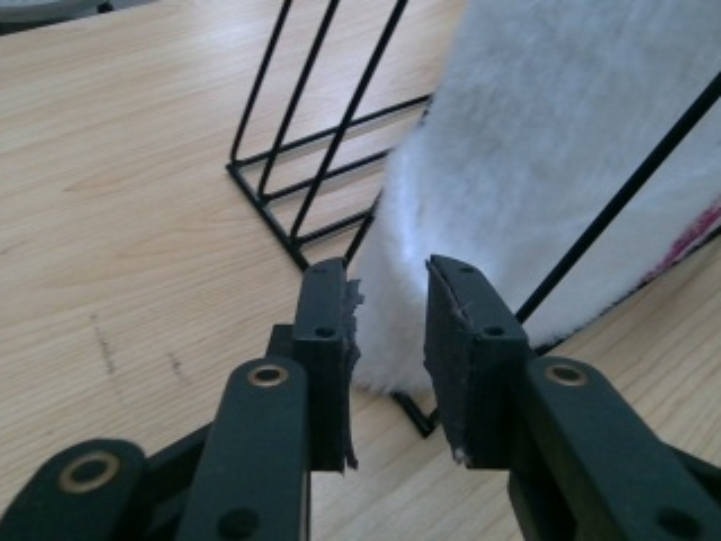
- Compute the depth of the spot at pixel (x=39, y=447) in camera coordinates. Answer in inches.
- Its depth is about 6.1 inches.
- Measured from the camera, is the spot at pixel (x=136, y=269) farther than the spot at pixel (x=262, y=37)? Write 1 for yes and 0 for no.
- 0
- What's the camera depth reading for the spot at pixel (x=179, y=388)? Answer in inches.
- The depth is 6.8 inches.
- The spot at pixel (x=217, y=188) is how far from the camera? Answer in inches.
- Somewhere near 9.4 inches.
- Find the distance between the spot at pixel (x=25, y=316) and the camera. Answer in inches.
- About 7.3 inches from the camera.
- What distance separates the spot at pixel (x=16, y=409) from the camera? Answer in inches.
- That's 6.4 inches.
